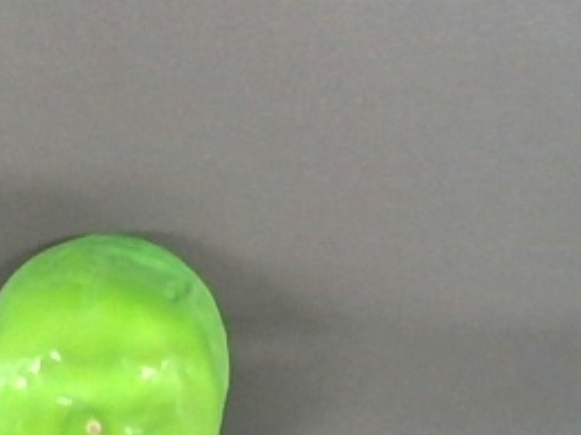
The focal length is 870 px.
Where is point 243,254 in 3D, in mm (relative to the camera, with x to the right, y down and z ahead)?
(-16, 12, 286)

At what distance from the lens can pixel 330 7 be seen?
271 mm

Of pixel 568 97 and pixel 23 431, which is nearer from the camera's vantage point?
pixel 23 431

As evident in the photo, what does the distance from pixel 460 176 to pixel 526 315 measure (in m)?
0.053

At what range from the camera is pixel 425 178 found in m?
0.288

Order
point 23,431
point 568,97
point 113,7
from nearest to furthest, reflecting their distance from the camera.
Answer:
point 23,431
point 113,7
point 568,97

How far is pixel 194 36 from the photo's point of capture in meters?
0.267

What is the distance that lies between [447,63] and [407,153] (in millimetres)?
31

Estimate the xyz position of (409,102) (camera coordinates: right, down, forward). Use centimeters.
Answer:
(3.7, -3.7, 28.2)

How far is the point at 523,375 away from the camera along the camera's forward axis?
0.309m

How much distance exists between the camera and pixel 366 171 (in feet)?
0.935

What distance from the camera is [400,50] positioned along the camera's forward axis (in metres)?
0.277

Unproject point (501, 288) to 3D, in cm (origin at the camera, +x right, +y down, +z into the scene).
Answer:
(6.9, 2.3, 30.0)

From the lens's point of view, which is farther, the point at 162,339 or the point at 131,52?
the point at 131,52

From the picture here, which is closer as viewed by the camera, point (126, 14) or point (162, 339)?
point (162, 339)

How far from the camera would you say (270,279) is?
0.947 feet

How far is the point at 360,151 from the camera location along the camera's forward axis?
28.3cm

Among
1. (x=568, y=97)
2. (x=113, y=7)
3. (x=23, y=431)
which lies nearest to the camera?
(x=23, y=431)

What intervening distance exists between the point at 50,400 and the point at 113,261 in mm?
41

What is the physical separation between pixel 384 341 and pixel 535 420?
0.198 feet

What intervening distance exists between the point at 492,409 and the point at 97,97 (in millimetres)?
170

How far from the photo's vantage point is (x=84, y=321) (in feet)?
0.712

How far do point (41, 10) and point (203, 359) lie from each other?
11.8cm
